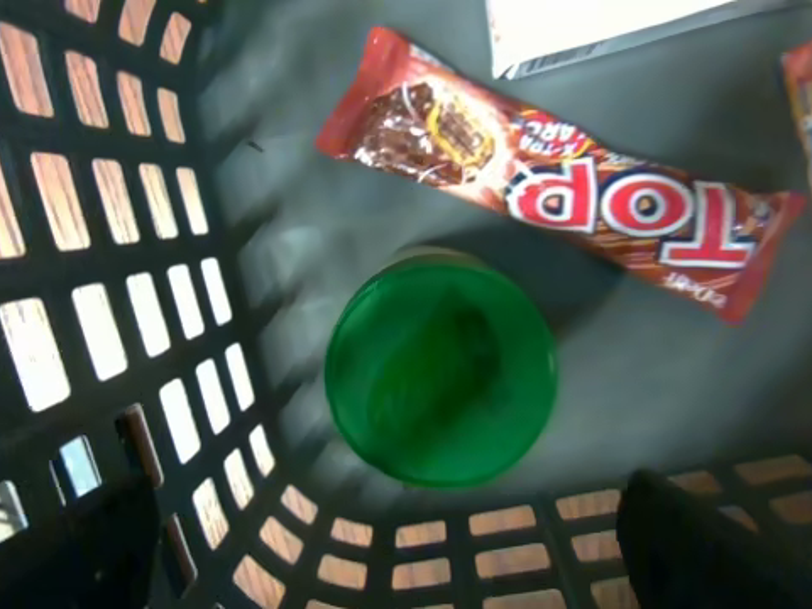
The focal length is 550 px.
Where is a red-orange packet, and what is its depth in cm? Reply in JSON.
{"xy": [420, 126], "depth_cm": 21.5}
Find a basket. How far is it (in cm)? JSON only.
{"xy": [54, 322], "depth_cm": 13.7}
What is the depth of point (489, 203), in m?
0.22
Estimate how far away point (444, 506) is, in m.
0.25
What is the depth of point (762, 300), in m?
0.23
